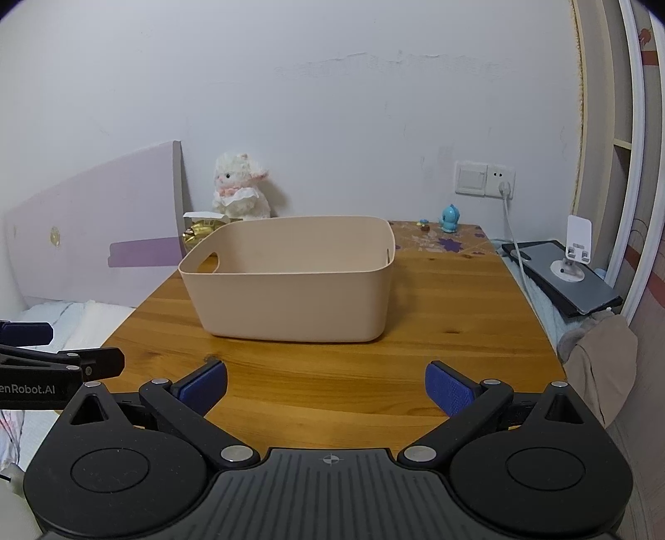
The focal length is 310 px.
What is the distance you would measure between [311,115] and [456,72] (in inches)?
15.51

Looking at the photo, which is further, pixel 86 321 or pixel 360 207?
pixel 86 321

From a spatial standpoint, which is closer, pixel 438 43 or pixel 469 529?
pixel 469 529

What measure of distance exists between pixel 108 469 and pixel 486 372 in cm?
39.7

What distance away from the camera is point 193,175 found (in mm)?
838

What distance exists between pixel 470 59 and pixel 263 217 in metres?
0.697

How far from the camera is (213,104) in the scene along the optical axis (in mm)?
714

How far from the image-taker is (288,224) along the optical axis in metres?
0.531

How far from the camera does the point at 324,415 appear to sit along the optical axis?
12.64 inches

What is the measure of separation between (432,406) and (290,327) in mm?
201

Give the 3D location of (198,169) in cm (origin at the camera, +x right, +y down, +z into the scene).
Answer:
(-40.6, -37.0, 82.5)

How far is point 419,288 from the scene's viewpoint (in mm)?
529

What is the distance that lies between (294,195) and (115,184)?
62.6 centimetres

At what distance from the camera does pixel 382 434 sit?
0.967 feet

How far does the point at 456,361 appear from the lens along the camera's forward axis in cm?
37.5

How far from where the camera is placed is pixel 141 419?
0.076m

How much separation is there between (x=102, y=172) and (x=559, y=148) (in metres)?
1.445

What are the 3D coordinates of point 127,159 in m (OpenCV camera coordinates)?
(-0.663, -0.428, 0.776)

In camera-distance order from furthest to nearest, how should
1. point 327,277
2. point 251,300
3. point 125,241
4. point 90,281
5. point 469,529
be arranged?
point 90,281
point 125,241
point 251,300
point 327,277
point 469,529

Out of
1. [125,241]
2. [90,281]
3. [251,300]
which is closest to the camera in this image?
[251,300]

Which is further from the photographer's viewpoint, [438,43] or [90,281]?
[90,281]

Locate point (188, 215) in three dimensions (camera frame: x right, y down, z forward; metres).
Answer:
(-0.351, -0.186, 0.685)

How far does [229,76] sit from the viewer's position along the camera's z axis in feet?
2.180
